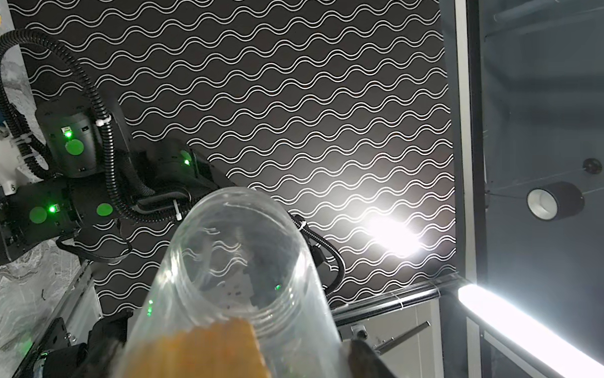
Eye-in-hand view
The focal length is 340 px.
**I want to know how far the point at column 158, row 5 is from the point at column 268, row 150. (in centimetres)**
37.3 cm.

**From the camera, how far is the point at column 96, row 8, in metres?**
0.602 m.

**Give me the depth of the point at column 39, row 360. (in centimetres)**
43.4 cm.

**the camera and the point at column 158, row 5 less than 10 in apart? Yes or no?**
No.

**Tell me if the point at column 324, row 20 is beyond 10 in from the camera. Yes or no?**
Yes.

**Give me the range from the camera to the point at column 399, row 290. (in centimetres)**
95.7 cm.

